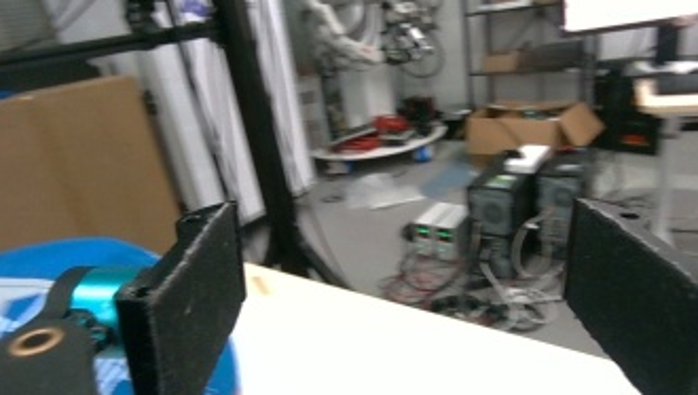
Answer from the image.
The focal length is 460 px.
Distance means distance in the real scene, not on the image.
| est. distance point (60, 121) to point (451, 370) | 1.69 m |
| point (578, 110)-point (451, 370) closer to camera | point (451, 370) |
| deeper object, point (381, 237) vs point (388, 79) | point (388, 79) |
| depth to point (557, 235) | 1.62 m |
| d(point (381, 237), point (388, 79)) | 1.44 m |
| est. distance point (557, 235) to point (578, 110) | 1.20 m |
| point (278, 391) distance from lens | 0.46 m |
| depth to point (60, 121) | 1.63 m |
